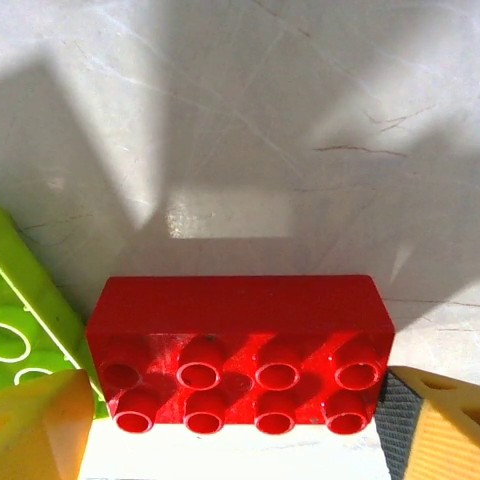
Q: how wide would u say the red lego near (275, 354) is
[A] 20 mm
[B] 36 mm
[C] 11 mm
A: B
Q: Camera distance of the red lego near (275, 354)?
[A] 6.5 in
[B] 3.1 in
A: B
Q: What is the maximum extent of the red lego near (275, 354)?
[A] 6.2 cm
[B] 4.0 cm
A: A
